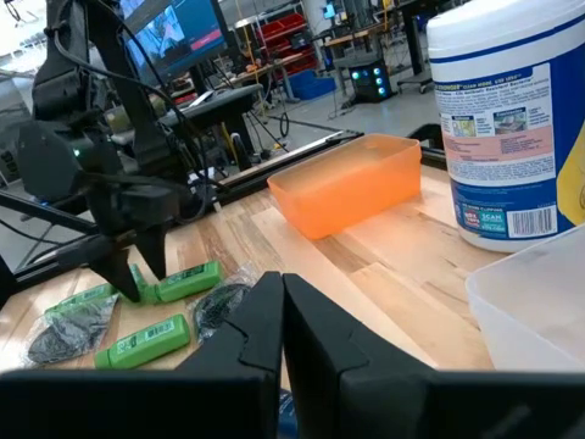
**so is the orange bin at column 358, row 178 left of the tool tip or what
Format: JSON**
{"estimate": false}

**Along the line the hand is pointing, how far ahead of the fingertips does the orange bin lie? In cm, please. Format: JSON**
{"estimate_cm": 36.4}

